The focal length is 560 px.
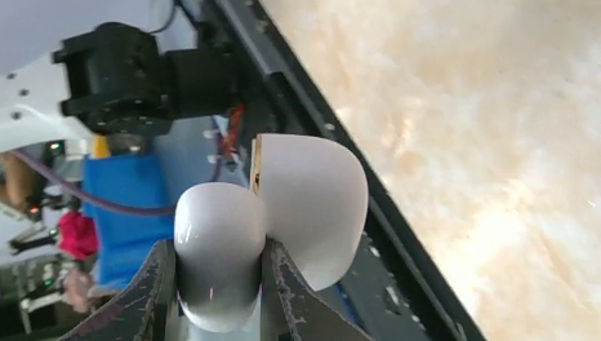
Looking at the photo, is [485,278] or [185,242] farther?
[485,278]

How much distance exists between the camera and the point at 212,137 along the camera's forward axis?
23.73 inches

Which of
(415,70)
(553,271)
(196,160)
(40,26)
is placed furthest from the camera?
(40,26)

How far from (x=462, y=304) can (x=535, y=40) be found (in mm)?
138

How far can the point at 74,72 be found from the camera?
43.4 cm

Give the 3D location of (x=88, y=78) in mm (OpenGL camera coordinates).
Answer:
(-171, 74, -434)

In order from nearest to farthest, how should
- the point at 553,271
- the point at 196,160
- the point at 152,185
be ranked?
the point at 553,271 → the point at 196,160 → the point at 152,185

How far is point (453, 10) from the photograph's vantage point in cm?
27.1

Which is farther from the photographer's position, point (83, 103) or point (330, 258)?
point (83, 103)

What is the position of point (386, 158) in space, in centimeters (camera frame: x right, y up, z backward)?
(5.0, 0.7, -33.8)

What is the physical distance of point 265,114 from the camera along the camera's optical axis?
0.47 m

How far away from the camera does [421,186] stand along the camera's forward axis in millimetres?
313

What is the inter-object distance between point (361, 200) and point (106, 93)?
1.104ft

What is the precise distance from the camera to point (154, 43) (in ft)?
1.54

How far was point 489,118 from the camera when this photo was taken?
26.2 centimetres

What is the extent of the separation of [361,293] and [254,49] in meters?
0.23

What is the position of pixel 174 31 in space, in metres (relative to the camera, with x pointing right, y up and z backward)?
(-0.161, 0.176, -0.697)

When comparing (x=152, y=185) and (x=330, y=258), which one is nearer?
(x=330, y=258)

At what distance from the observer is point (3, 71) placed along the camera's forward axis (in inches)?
29.57

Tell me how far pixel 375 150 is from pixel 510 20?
122 mm

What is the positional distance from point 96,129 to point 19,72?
0.07 metres

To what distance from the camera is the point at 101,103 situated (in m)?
0.42

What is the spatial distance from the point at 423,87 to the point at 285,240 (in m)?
0.18
